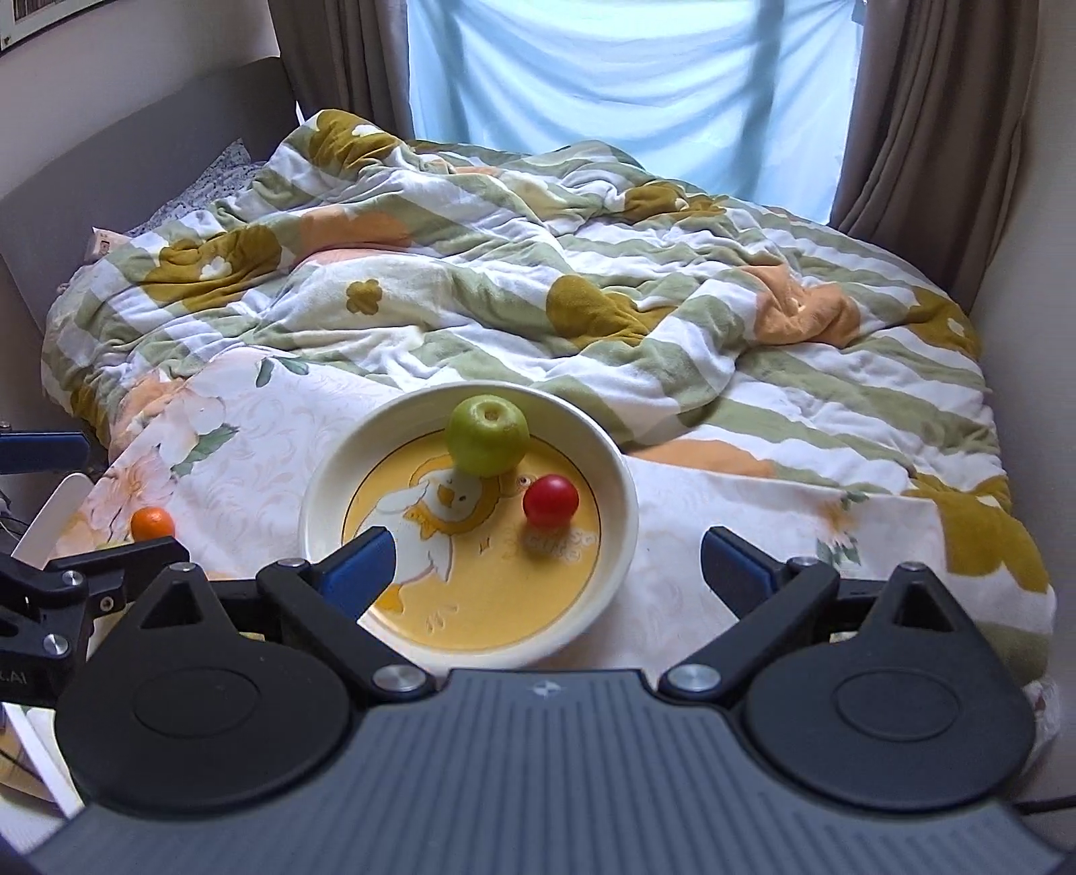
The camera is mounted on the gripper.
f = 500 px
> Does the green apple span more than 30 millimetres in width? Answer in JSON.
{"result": true}
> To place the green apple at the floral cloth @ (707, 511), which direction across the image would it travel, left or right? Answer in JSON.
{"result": "right"}
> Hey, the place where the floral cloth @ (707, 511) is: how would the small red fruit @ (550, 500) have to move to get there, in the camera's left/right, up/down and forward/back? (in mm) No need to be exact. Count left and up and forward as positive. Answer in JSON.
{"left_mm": -103, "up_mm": -15, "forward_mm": 31}
